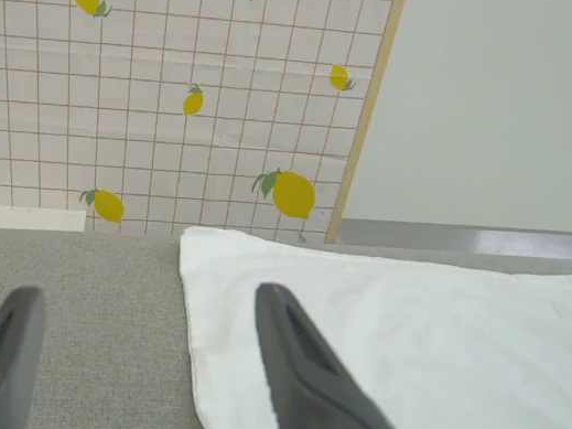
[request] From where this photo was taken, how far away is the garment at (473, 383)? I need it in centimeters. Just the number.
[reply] 35.0
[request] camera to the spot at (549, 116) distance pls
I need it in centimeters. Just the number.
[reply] 129.3
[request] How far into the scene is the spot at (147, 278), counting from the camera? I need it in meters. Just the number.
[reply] 0.383
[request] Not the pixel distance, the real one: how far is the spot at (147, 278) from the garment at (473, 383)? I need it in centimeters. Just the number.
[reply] 21.6
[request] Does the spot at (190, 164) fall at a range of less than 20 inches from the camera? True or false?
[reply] False.
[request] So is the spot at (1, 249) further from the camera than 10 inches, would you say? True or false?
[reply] True.
